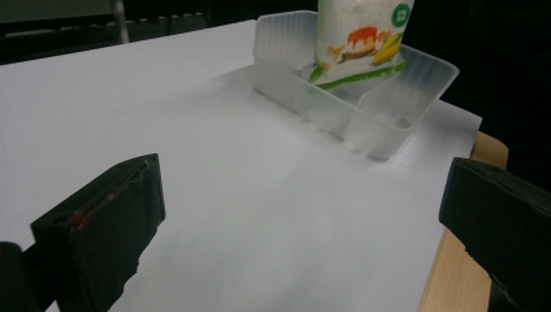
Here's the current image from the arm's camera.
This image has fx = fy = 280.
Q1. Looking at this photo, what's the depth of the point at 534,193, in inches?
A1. 2.5in

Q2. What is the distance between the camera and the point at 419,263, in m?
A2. 0.234m

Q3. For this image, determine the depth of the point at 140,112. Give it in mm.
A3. 321mm

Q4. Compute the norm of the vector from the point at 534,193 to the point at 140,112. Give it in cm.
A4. 33.9cm

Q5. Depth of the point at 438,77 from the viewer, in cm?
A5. 35.4cm

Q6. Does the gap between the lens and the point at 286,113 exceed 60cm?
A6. No

